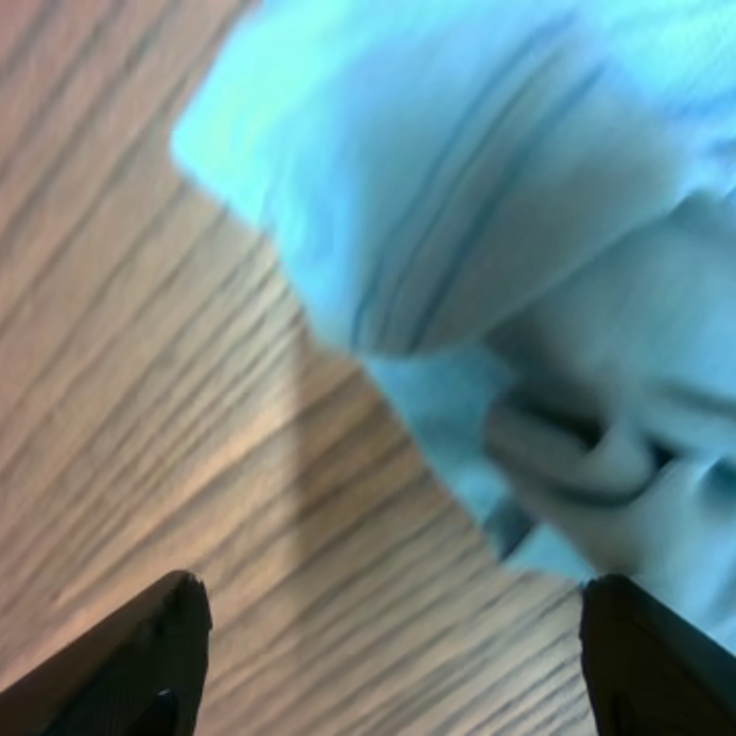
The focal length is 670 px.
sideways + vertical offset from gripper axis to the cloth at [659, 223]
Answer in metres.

Right 0.05 metres; up 0.04 metres

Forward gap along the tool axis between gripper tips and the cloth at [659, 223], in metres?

0.05 metres

